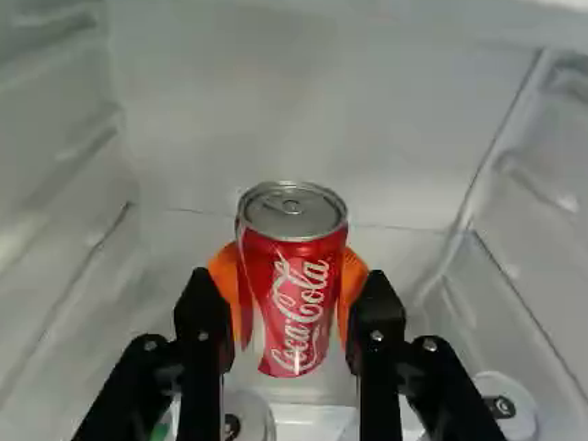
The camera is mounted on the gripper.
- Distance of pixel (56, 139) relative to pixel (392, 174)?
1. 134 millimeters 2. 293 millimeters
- 2
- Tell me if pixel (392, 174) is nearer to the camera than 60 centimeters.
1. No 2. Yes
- 2
